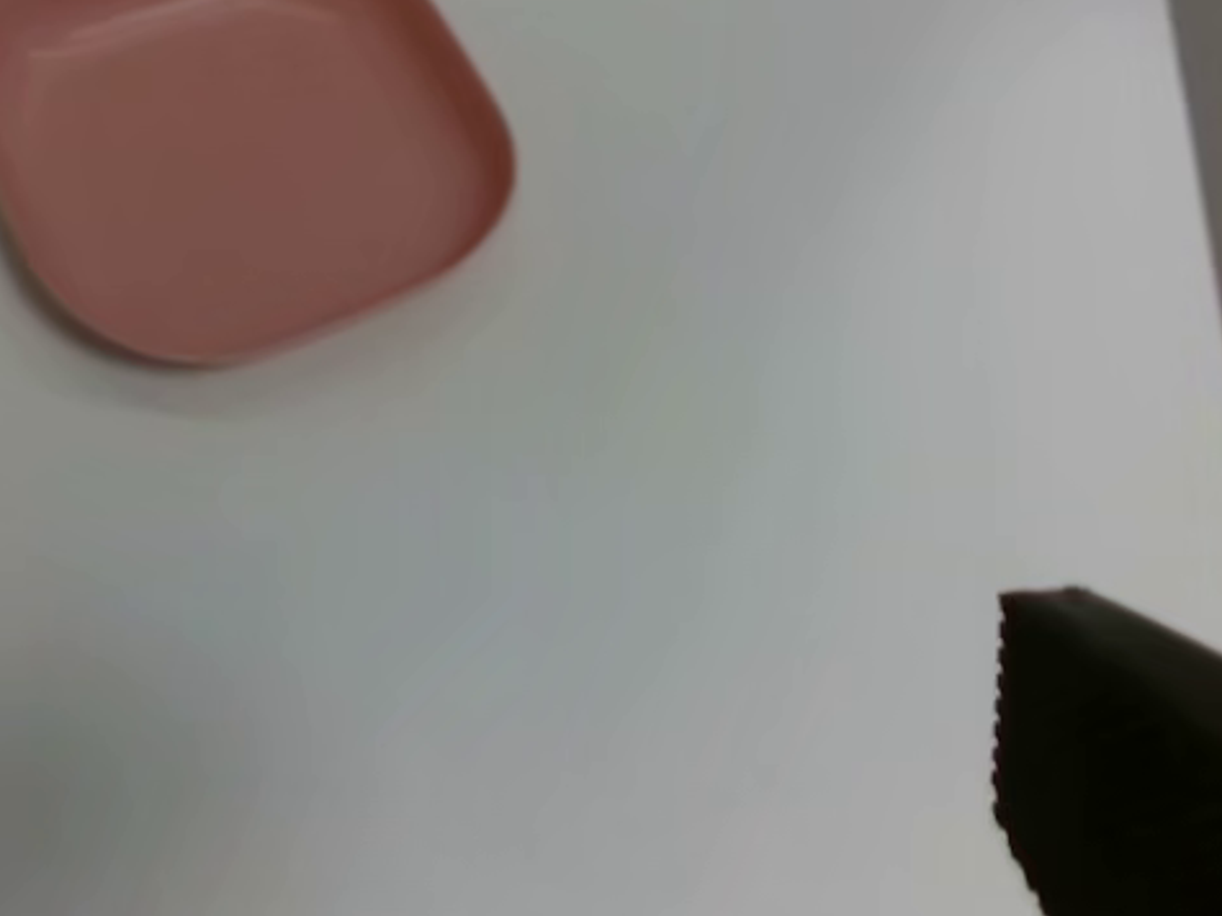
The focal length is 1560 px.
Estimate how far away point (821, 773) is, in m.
0.374
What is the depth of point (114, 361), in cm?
40.6
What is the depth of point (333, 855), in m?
0.354
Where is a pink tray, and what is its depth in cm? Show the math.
Position in the image: (225, 135)
Edge pixels: (3, 230), (444, 21)
Size in pixels = sqrt((444 - 3)**2 + (230 - 21)**2) = 488 px
True size ~ 14.1 cm
Depth = focal length * true size / size in pixels = 1560 * 14.1 / 488 = 45.1 cm
